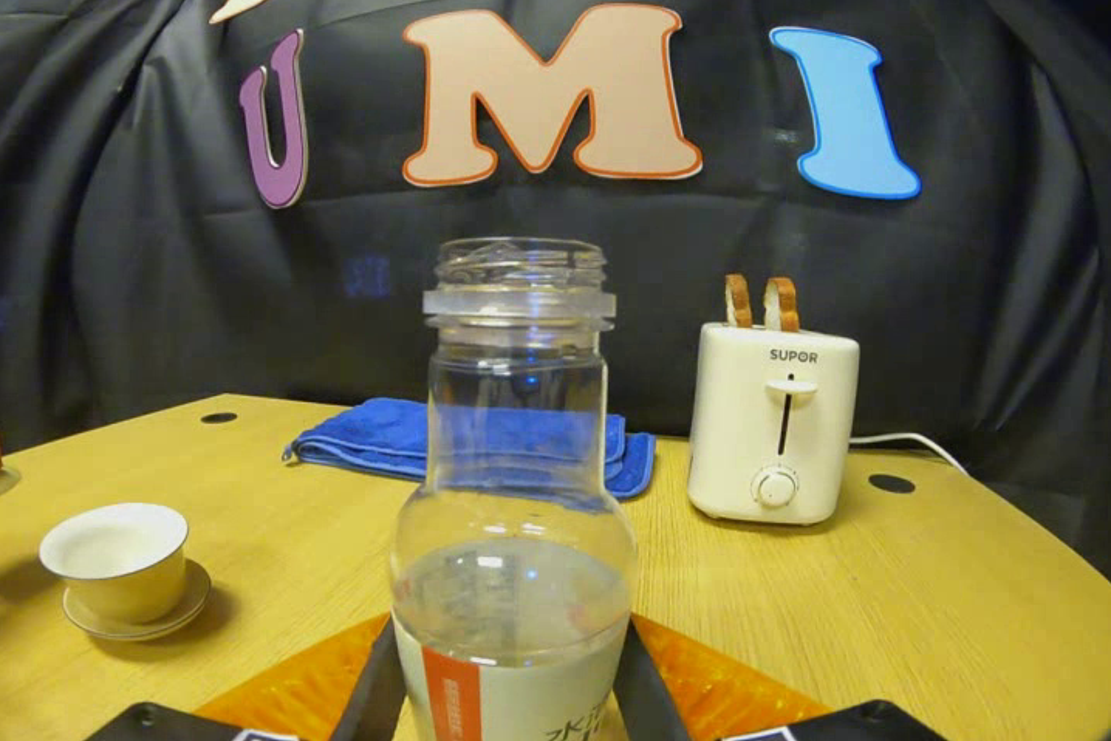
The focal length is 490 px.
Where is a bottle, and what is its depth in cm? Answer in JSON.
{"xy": [517, 546], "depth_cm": 9.5}
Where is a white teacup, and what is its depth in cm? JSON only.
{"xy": [112, 551], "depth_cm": 18.9}
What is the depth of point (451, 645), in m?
0.091
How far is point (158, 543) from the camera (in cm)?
20.8
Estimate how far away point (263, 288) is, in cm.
69.3
